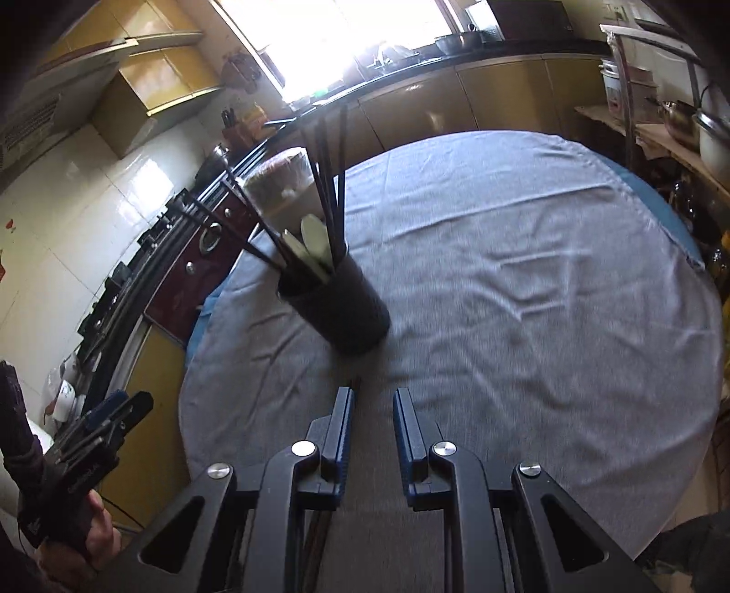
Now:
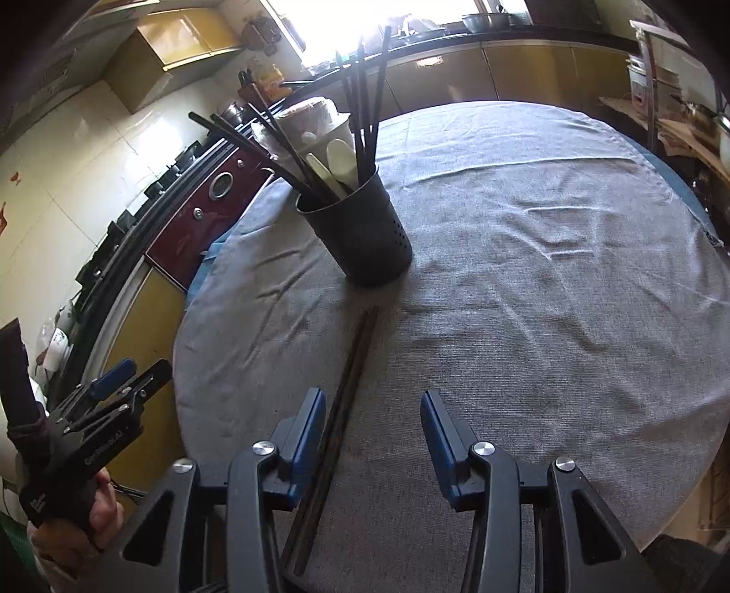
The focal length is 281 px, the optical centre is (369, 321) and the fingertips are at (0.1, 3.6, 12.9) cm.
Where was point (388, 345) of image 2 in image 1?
[370, 412]
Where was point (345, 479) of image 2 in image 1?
[339, 530]
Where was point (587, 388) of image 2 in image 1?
[551, 445]
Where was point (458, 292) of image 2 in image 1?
[432, 359]
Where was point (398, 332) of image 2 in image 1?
[378, 400]
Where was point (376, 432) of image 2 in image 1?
[363, 489]
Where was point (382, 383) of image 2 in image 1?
[366, 447]
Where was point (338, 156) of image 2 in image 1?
[312, 234]
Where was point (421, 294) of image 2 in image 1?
[398, 362]
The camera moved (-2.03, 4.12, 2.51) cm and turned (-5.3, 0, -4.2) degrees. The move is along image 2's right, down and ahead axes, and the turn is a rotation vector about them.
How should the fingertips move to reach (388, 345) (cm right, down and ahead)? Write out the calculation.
Match in image 1: (370, 412)
Lens distortion: too large to triangulate
Depth: about 23.6 cm
Right of the camera = (x - centre x) * depth / focal length = (388 - 369) * 23.6 / 281 = 1.6 cm
Down from the camera = (y - centre y) * depth / focal length = (345 - 321) * 23.6 / 281 = 2.0 cm
Offset = (right, down, depth) - fingertips = (1.6, 2.0, 23.6) - (0.1, 3.6, 12.9) = (1.5, -1.6, 10.7) cm
Would closing now pinch that exact spot? no
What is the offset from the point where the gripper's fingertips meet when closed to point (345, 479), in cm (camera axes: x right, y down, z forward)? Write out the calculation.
Match in image 1: (339, 530)
Lens distortion: too large to triangulate
Depth: about 18.7 cm
Right of the camera: about -1.8 cm
Down from the camera: about 11.9 cm
Offset = (right, down, depth) - fingertips = (-1.8, 11.9, 18.7) - (0.1, 3.6, 12.9) = (-1.9, 8.3, 5.8) cm
Would closing now pinch that exact spot? no
